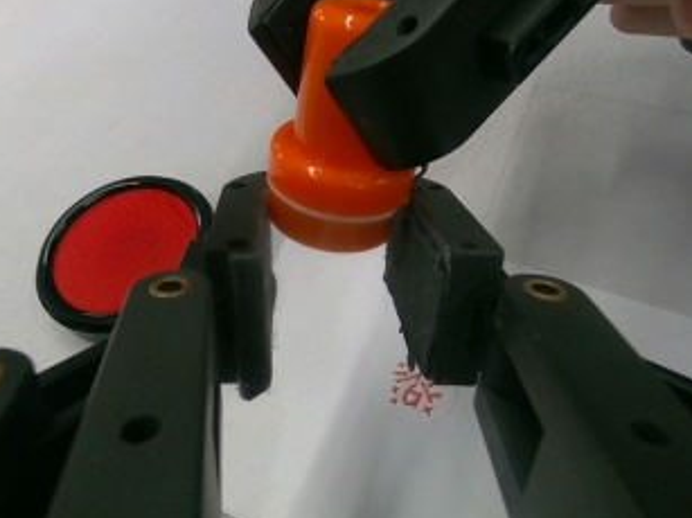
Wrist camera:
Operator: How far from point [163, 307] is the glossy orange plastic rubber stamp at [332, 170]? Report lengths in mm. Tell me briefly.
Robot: Just about 35 mm.
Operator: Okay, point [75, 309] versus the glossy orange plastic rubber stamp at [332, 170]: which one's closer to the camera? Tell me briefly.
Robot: It's the glossy orange plastic rubber stamp at [332, 170].
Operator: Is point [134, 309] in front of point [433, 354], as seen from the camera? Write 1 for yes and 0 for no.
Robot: 1
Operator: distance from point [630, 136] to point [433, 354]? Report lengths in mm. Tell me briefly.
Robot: About 161 mm, straight-line.
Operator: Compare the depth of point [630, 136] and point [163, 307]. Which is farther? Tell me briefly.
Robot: Point [630, 136] is further away.
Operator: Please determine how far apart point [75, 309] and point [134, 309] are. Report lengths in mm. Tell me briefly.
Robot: ~115 mm
